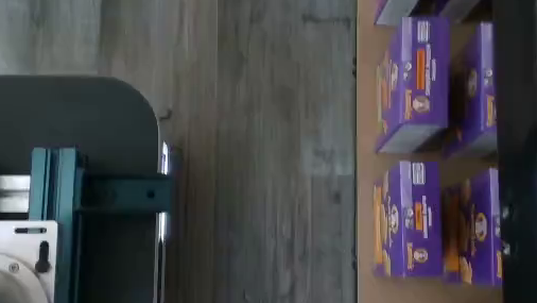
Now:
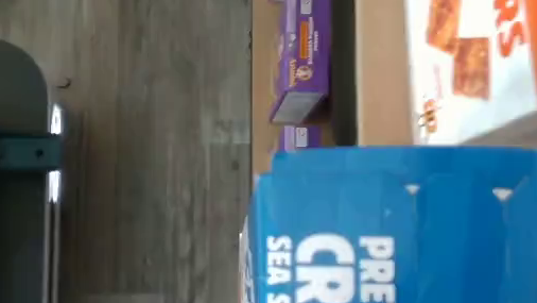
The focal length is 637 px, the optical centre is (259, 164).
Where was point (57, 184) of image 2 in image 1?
[166, 225]
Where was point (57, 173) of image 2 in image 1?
[167, 214]
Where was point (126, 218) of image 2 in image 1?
[226, 251]
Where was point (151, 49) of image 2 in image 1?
[250, 78]
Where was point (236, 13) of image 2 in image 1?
[338, 38]
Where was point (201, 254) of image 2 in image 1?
[302, 291]
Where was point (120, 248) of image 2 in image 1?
[219, 282]
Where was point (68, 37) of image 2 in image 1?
[169, 67]
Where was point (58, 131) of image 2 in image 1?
[167, 170]
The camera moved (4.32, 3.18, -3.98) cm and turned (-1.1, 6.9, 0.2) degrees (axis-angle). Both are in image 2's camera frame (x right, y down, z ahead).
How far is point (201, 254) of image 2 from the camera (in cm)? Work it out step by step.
In image 1: (302, 291)
Lens distortion: small
Corrected for the turn = (302, 291) rotated by (1.1, -6.9, -0.2) degrees = (226, 278)
Shift in x = 226 - 201 = 25 px
Pixels from centre = 226 - 259 = -33 px
Depth = (focal length * move right - pixels from centre * move ahead) / shift = (637 * 4.32 - (-33) * (-3.98)) / 25 = (2751.84 - 131.34) / 25 = 2620.5 / 25 = 104.8 cm
